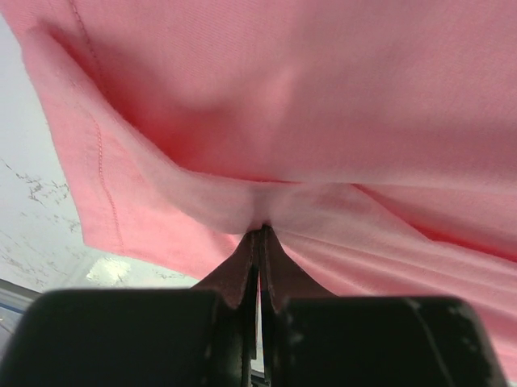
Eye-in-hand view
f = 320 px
- Would you say the pink cloth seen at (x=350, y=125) is left or right of the gripper?
- Right
